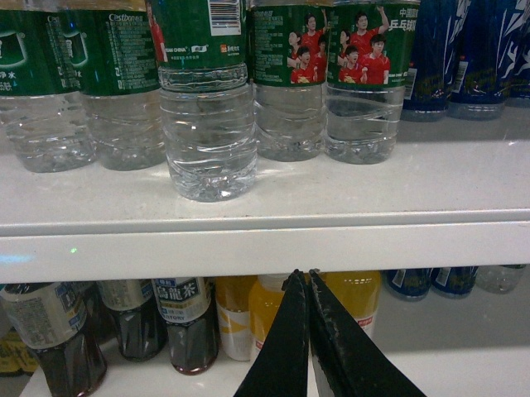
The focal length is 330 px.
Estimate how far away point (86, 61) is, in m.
0.223
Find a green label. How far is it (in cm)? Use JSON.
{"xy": [290, 39], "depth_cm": 23.2}
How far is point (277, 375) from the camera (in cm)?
6.0
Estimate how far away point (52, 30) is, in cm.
22.9
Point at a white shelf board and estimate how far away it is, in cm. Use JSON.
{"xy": [445, 203], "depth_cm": 22.3}
